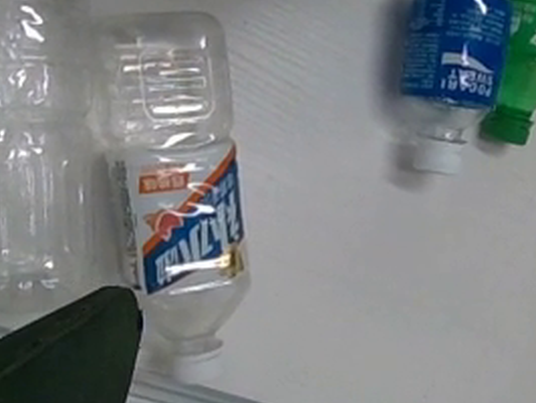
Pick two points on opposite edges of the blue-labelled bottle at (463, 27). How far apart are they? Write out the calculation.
True span ≈ 6.3 cm
Opposite edges: (409, 19), (509, 34)
Span in pixels = √((509 − 409)² + (34 − 19)²) = 101 px
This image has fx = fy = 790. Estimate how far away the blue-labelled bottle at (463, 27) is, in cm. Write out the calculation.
Distance from the camera = focal length × true span / span in pixels = 790 × 6.3 / 101 = 49.3 cm
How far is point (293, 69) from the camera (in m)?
0.48
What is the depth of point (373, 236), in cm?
52.4
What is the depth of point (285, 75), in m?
0.48
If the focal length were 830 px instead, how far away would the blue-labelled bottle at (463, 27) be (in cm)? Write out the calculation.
Distance from the camera = focal length × true span / span in pixels = 830 × 6.3 / 101 = 51.8 cm
